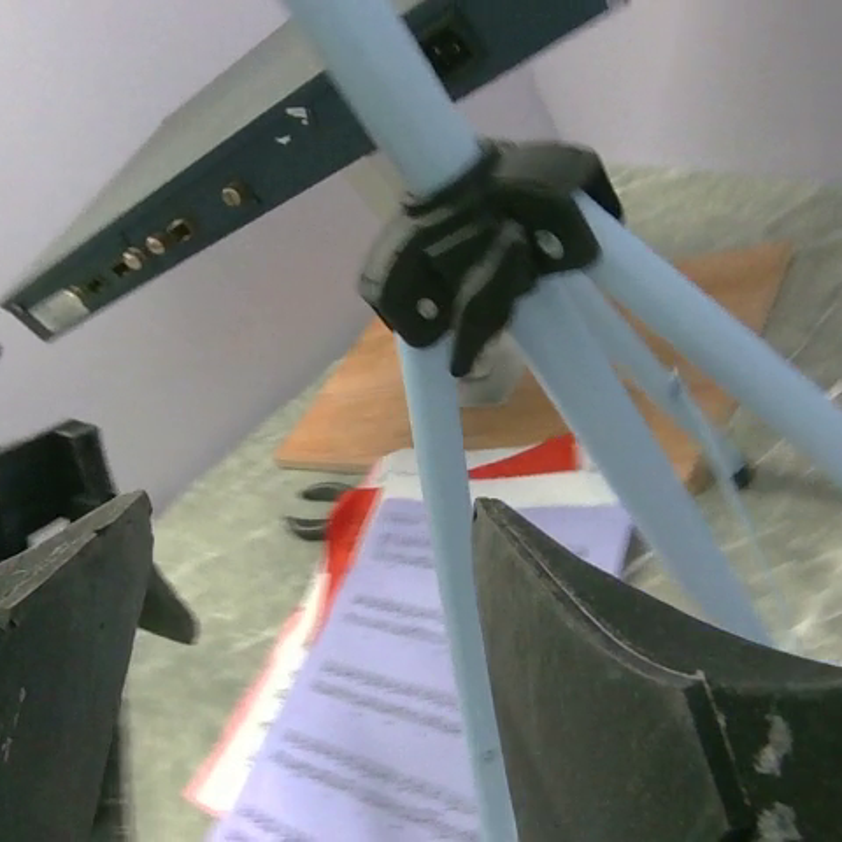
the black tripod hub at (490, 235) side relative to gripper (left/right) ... right
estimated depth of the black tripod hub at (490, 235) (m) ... 0.168
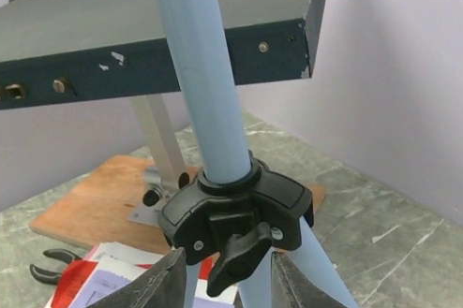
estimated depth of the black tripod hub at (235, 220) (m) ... 0.156
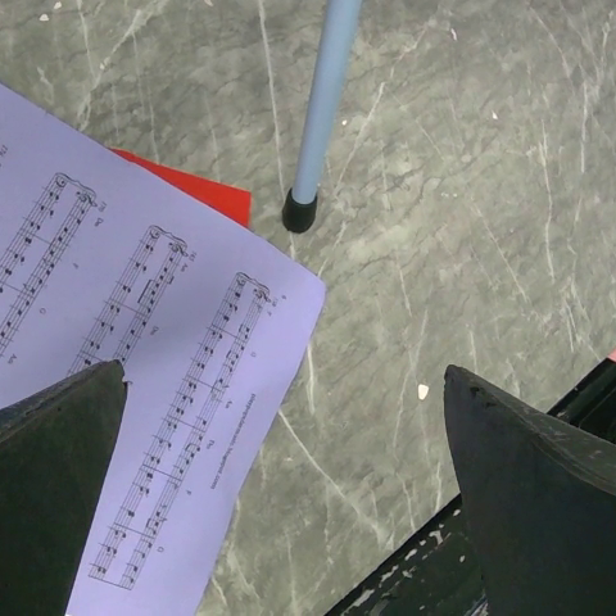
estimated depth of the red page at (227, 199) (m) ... 0.319
